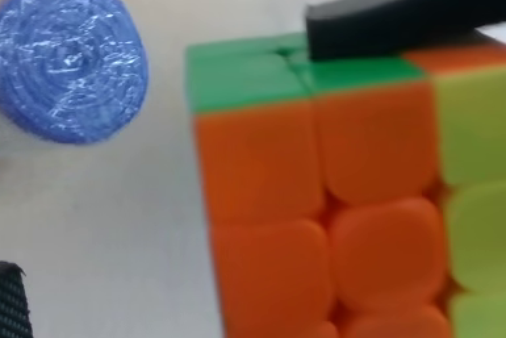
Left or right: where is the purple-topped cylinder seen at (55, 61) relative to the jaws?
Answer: left
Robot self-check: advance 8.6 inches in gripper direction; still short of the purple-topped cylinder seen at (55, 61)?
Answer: no
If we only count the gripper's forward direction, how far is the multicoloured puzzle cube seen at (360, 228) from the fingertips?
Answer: 0.018 meters
